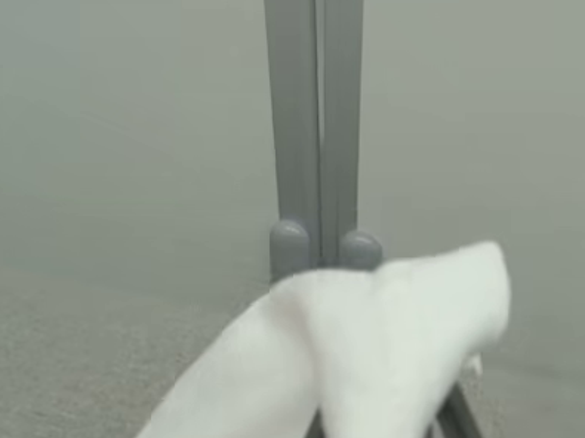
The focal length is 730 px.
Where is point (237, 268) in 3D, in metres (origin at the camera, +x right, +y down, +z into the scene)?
(-0.053, 0.050, 0.726)

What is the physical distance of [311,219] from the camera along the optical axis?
67.3cm

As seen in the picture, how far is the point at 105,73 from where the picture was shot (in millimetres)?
665

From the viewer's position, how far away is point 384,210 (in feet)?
2.098

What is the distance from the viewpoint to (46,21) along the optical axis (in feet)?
2.164

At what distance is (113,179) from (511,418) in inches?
20.16

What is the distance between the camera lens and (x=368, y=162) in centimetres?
62.1

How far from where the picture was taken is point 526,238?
603 mm

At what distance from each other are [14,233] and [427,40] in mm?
486

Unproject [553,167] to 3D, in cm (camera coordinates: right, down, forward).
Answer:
(20.4, -4.0, 56.5)

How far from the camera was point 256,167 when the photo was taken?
66.2 cm

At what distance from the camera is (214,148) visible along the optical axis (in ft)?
2.190

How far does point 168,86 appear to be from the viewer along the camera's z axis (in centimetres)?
65.2

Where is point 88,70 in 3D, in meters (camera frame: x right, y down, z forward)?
(-0.174, -0.126, 0.670)

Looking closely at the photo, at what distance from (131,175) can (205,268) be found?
113 mm
